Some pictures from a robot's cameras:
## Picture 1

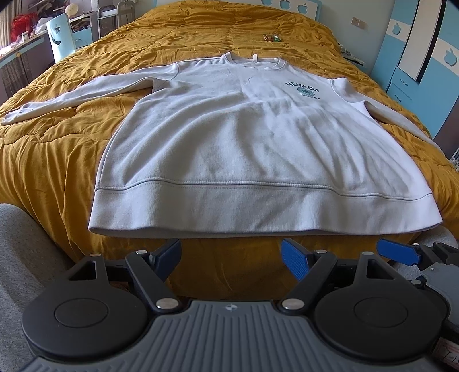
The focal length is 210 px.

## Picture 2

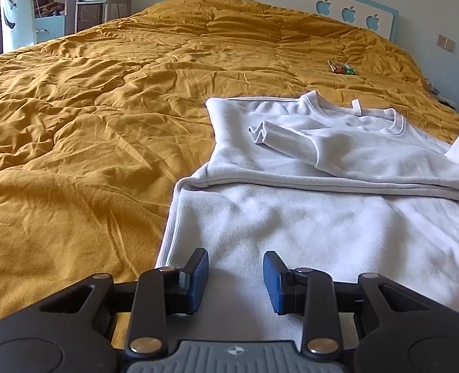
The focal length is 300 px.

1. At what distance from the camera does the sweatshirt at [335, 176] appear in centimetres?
about 27.8 cm
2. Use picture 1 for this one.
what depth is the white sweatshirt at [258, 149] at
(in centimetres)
about 25.3 cm
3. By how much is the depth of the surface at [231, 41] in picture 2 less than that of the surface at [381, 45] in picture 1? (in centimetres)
33.3 cm
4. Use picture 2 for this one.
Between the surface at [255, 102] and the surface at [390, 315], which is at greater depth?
the surface at [255, 102]
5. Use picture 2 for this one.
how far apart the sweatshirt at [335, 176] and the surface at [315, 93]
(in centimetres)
about 26.2 cm
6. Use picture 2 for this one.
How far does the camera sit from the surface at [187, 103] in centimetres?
about 42.5 cm
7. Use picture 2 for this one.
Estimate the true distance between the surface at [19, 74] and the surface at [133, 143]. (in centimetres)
about 38.2 cm
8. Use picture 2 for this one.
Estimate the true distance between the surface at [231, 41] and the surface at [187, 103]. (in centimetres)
about 90.6 cm
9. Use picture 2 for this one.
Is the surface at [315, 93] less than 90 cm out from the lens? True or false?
true
